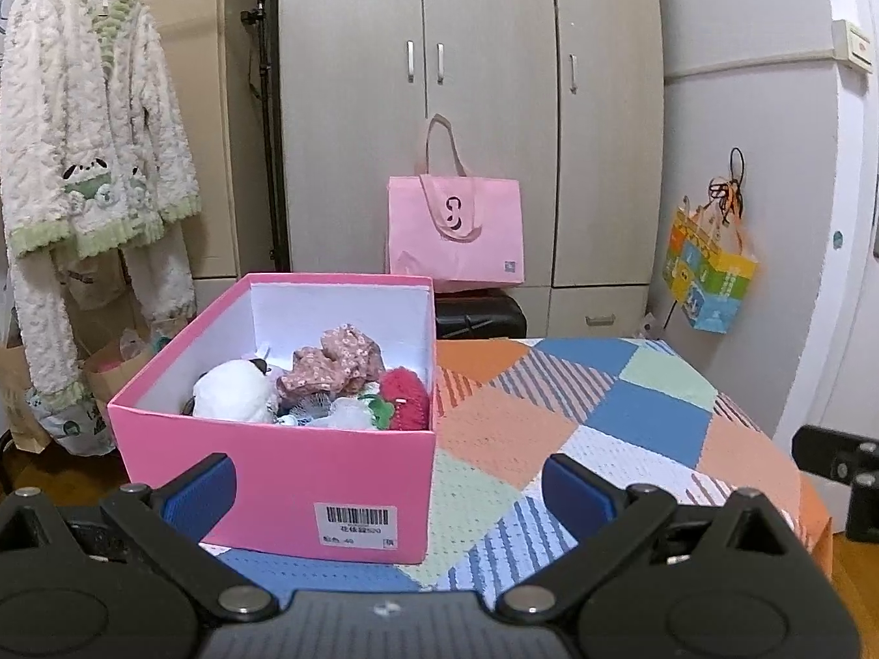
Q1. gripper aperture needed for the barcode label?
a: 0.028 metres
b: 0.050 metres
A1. b: 0.050 metres

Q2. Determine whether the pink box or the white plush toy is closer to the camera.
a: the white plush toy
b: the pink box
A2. b: the pink box

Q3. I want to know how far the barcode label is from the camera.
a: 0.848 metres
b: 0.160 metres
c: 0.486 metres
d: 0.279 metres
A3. d: 0.279 metres

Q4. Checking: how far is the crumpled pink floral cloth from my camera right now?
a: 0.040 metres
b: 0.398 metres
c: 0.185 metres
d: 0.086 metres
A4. b: 0.398 metres

